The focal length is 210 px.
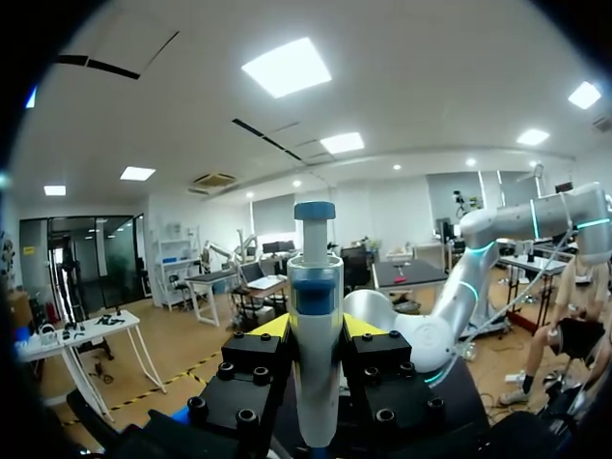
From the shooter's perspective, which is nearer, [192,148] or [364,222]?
[192,148]

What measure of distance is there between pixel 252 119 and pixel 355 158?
85.56 inches

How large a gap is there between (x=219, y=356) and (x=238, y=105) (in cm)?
274.5

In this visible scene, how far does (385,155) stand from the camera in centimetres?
338.6

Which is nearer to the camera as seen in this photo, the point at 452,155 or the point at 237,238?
the point at 452,155

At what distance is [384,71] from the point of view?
1355mm

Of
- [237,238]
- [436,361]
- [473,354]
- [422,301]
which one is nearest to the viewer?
[436,361]

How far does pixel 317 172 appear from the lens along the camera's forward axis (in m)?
4.183

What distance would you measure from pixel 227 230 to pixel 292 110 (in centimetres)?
446.2

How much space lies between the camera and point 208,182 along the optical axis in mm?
3943

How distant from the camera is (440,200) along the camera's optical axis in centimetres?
437.3

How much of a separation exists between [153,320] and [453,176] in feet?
24.733

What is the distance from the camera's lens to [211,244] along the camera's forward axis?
8.580 feet

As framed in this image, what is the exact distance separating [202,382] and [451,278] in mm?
2091

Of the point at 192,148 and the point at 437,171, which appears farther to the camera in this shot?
the point at 437,171

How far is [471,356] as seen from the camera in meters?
1.088

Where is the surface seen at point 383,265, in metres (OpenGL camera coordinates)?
(1.015, -0.463, -2.520)

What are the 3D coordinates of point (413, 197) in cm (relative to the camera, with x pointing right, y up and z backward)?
(270.8, 83.3, -464.3)

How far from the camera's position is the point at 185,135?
2086mm

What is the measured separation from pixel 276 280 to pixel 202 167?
2.440 meters

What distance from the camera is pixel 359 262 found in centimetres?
309.2

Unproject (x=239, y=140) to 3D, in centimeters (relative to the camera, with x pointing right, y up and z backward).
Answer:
(-92.8, 124.4, -257.2)

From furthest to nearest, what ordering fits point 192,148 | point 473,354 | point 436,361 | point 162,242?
point 162,242, point 192,148, point 473,354, point 436,361
